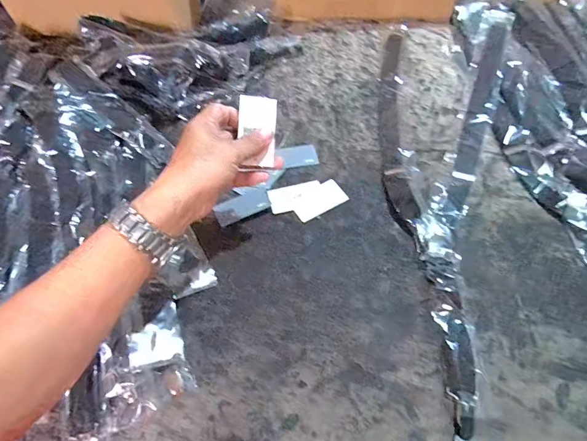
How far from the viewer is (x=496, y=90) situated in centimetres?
57.6

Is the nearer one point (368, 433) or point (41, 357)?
point (41, 357)

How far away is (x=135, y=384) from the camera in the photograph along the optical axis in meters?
0.366

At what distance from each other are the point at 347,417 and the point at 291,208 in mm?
248

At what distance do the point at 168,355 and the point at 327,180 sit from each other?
29.1 centimetres

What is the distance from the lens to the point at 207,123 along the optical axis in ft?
1.199

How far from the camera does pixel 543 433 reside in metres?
0.343

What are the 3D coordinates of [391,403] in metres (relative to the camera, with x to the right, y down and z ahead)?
(0.095, 0.178, 0.364)

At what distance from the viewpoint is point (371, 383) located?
374 millimetres

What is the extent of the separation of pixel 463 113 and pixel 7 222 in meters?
0.644

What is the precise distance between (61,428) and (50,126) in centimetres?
36.3

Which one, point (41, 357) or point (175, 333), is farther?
point (175, 333)

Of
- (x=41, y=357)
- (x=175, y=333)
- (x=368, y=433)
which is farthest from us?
(x=175, y=333)

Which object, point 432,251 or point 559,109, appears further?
point 559,109

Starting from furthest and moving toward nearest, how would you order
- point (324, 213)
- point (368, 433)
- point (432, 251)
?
point (324, 213)
point (432, 251)
point (368, 433)

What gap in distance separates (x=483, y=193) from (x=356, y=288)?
0.719 feet

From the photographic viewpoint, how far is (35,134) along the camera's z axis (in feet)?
1.598

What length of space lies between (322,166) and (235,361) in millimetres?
282

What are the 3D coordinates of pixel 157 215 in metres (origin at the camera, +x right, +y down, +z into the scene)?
(-0.114, -0.004, 0.313)

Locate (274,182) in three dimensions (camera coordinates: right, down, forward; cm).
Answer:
(-2.6, -5.3, 51.9)

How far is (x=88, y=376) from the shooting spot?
0.368 metres

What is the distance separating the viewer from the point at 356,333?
1.312 ft

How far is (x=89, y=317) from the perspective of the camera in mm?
295
